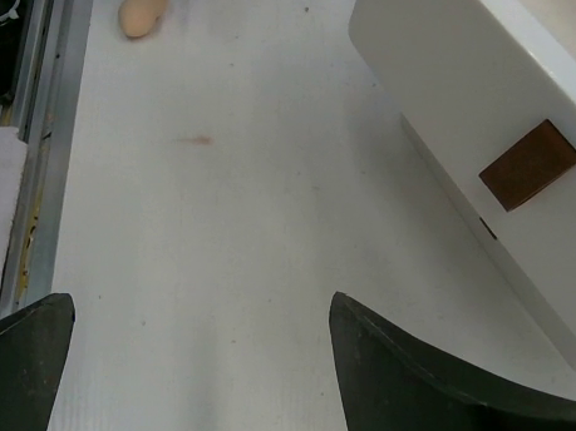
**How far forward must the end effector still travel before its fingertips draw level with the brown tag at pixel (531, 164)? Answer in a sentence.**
Only counting the approach direction, the brown tag at pixel (531, 164) is forward of the fingertip plane by 6.6 cm.

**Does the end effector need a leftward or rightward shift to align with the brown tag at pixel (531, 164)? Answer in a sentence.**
For alignment with the brown tag at pixel (531, 164), the direction of travel is right.

